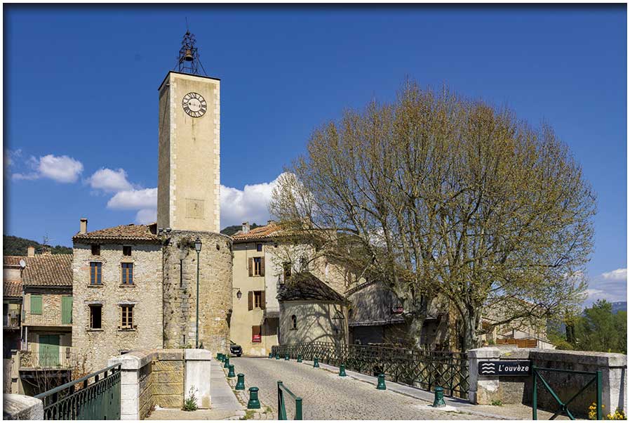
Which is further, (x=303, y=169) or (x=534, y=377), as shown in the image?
(x=303, y=169)

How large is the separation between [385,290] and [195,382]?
24.4 metres

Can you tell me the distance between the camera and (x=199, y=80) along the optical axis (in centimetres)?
3962

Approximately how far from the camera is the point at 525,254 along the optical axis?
74.4ft

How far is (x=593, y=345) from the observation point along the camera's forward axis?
39.3 meters

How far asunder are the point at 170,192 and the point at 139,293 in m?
6.39

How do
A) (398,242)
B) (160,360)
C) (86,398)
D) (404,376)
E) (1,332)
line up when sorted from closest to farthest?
1. (1,332)
2. (86,398)
3. (160,360)
4. (404,376)
5. (398,242)

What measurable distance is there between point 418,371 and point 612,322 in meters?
26.6

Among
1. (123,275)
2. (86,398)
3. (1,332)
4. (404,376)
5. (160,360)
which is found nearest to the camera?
(1,332)

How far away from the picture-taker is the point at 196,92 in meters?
39.5

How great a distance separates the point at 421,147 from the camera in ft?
79.8

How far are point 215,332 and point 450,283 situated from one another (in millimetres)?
19364

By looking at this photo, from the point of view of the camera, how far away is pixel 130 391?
9727 millimetres

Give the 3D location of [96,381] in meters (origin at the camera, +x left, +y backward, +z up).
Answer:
(3.00, -8.54, -2.32)

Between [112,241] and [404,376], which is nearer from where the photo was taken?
[404,376]

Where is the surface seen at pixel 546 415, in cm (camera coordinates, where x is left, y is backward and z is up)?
(-454, -1222, -400)

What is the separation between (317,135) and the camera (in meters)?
27.7

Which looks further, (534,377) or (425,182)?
(425,182)

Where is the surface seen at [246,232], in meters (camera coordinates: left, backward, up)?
(5.59, -50.84, -1.75)

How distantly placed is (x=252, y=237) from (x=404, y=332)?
19.8 m

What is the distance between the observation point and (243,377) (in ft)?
56.7

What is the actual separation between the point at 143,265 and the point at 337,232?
16056 mm

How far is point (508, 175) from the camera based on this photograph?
22.8 meters
